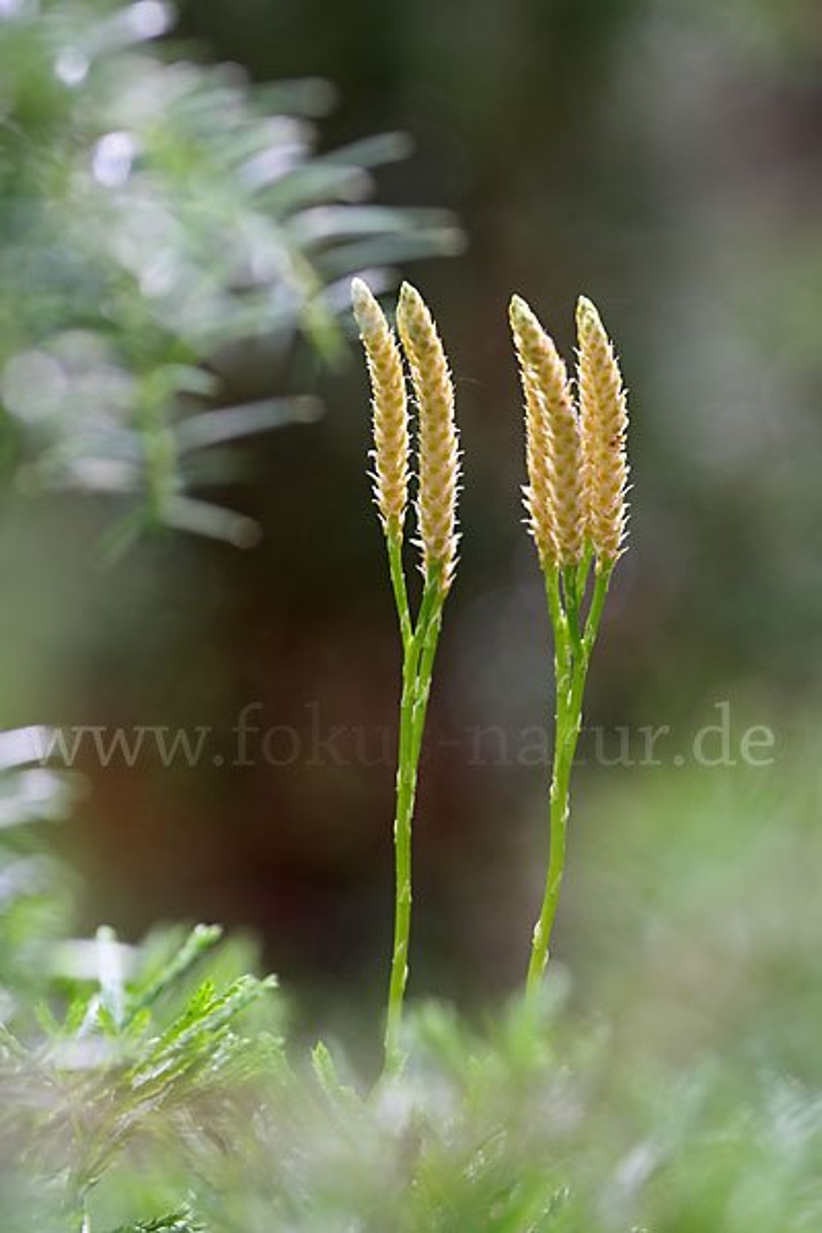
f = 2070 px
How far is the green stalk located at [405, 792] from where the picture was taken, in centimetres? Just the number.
17.1
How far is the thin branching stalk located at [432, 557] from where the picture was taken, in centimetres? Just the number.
17.3
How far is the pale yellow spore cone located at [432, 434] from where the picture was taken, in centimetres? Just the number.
16.9
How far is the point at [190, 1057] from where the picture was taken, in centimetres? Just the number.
17.1
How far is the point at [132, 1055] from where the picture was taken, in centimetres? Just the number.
17.4
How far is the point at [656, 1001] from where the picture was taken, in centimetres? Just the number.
22.7
